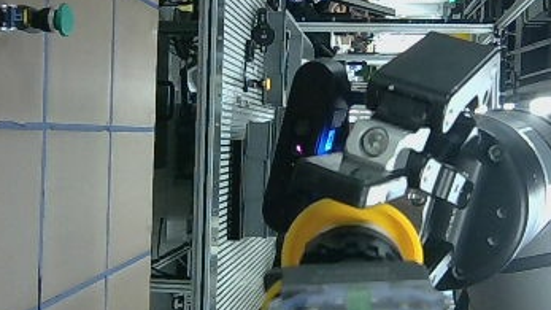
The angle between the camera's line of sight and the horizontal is 8 degrees.
